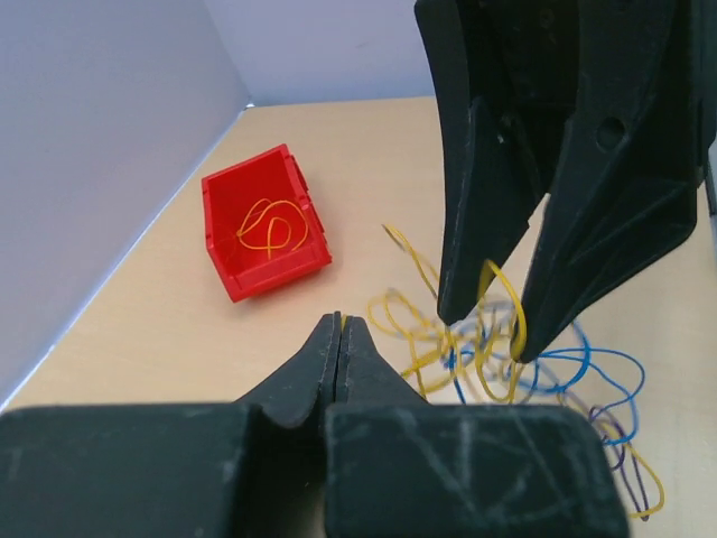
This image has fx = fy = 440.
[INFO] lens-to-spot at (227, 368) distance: 460 mm
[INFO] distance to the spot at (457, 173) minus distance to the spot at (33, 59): -342 mm
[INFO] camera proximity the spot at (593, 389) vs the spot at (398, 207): the spot at (593, 389)
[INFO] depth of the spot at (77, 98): 557 mm
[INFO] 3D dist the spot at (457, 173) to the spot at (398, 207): 385 mm
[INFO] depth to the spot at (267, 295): 512 mm
